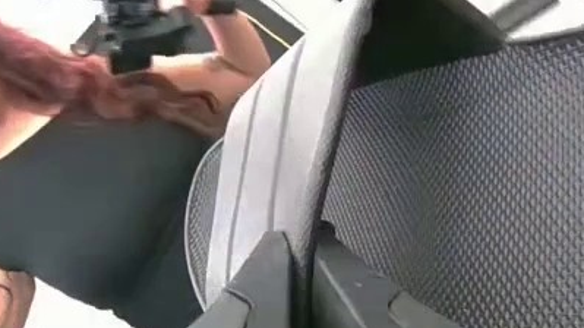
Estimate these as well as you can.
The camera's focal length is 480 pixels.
Checking: how far is the person at (x=57, y=196) from my camera right now? Roughly is fine.

roughly 0.57 meters

What's the distance to the point at (x=463, y=84) from the camera position? Roughly is fine.

roughly 0.16 meters

